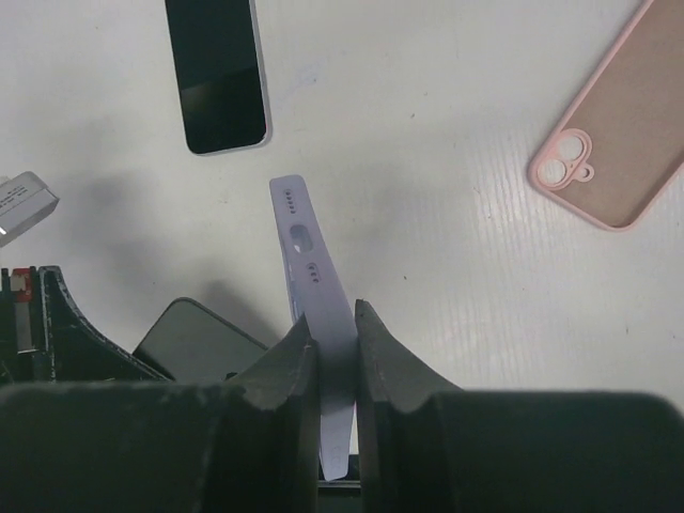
How far away from the viewer does point (216, 159) sit (inches)? Leave out the unit.
13.1
What distance separates point (193, 327) from the camera (inches)? Leave out the unit.
12.2
Is the separation between point (275, 16) and the camera under 5 in? (Y/N)
N
Give me the range from the camera to point (640, 250). Use inches. Leave out the unit.
10.6
